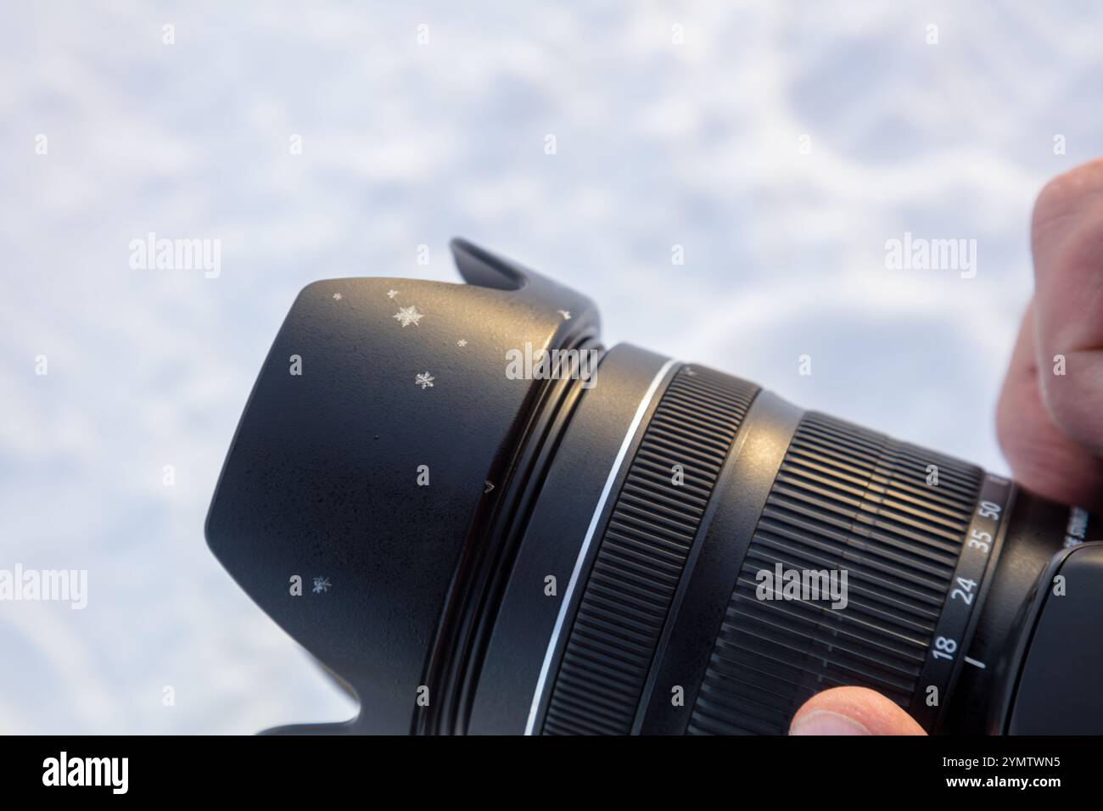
* **pixel <355, 459> z distance from camera:** 0.249 m
* **the camera lens near <605, 527> camera depth:** 0.253 m
* **3D dist pixel <355, 459> to the camera lens near <605, 527>:** 0.041 m
